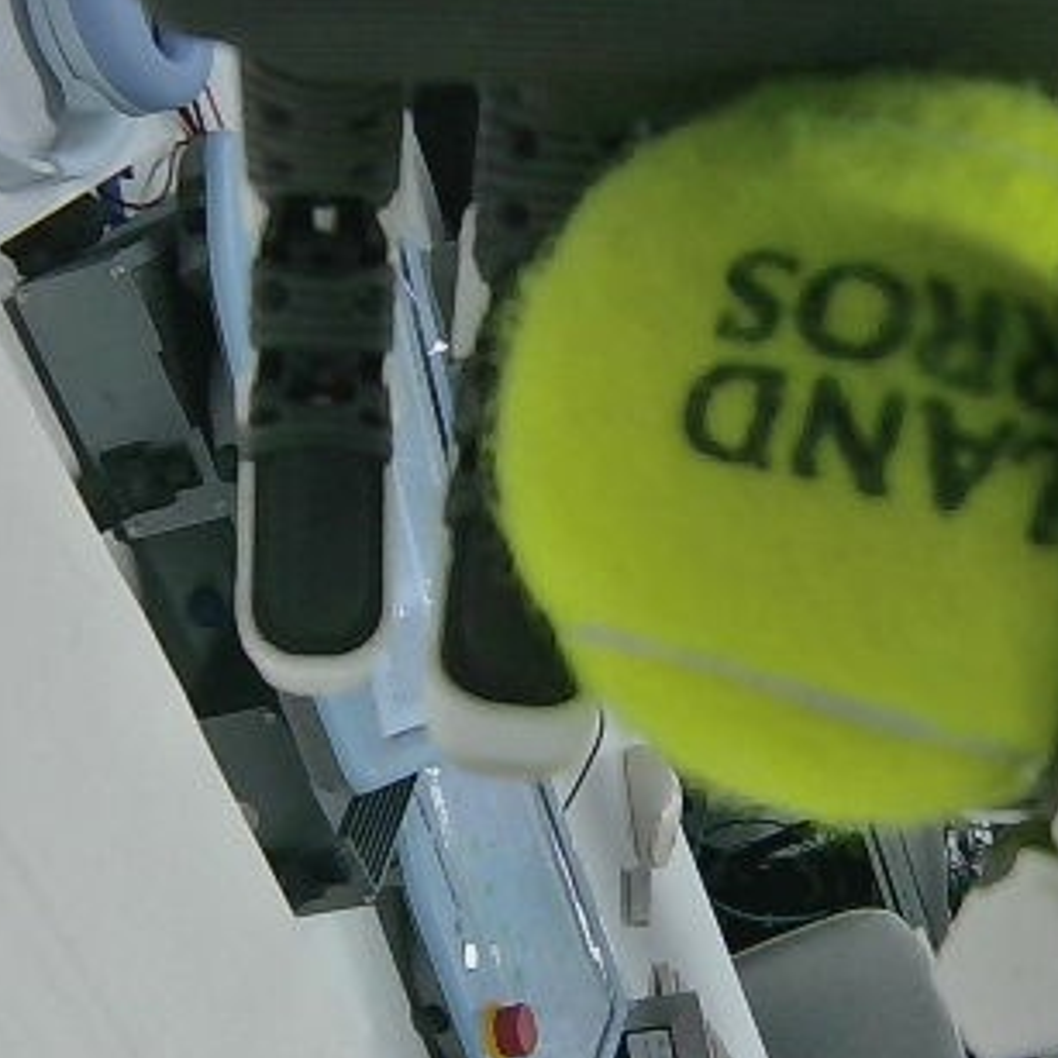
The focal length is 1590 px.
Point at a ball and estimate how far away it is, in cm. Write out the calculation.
Position in the image: (794, 449)
Endpoints: (774, 85), (803, 818)
Span in pixels = √((803 - 774)² + (818 - 85)²) = 734 px
True span ≈ 5.1 cm
Distance from the camera = focal length · true span / span in pixels = 1590 · 5.1 / 734 = 11.0 cm
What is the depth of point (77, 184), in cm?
61.8
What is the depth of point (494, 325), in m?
0.135
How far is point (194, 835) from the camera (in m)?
0.573
